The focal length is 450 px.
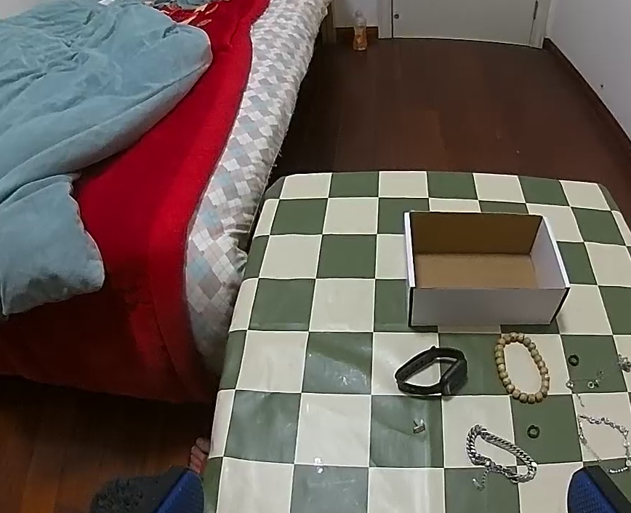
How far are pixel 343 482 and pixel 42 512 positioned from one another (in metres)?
0.886

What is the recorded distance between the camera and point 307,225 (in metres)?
0.638

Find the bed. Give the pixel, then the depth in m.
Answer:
(89,194), 0.676 m

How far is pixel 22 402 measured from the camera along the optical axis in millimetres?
1007

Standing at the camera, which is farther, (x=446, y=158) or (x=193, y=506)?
(x=446, y=158)

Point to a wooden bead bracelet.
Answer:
(520, 369)

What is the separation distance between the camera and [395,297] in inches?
20.93

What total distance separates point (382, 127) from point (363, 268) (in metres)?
1.161

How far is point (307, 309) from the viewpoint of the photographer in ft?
1.759

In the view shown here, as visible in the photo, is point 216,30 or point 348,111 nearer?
point 216,30

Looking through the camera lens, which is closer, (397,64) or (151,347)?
(151,347)

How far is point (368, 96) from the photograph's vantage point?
179.1cm

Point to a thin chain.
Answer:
[605, 438]

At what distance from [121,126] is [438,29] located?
2055mm

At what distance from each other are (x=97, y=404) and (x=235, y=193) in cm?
66.4

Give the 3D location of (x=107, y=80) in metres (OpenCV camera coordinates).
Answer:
(-0.439, -0.379, 0.810)

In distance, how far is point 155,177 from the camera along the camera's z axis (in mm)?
691

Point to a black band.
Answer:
(432, 371)

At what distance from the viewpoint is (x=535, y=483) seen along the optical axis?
1.162 ft

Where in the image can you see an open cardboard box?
(485, 271)

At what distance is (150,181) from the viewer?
2.237 ft

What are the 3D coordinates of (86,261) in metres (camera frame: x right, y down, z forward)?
(-0.317, -0.006, 0.561)

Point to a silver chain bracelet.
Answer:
(500, 456)
